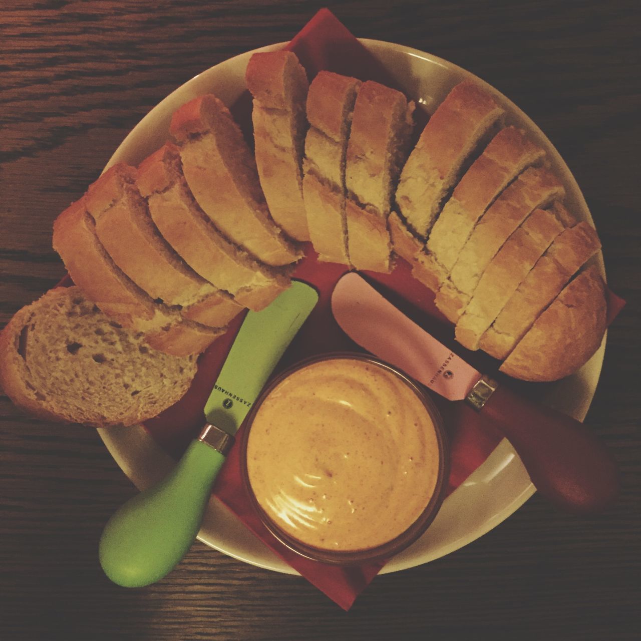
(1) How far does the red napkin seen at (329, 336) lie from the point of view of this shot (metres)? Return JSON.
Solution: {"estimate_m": 0.281}
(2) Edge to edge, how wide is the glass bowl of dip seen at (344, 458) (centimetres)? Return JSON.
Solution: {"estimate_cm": 8.0}
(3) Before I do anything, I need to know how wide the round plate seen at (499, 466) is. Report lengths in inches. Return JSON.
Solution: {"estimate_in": 8.3}
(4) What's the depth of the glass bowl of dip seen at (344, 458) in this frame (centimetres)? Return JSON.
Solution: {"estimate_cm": 25.3}
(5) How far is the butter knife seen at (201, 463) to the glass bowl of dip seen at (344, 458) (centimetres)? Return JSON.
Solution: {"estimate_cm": 5.7}
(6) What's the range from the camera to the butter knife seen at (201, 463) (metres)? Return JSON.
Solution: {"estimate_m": 0.265}
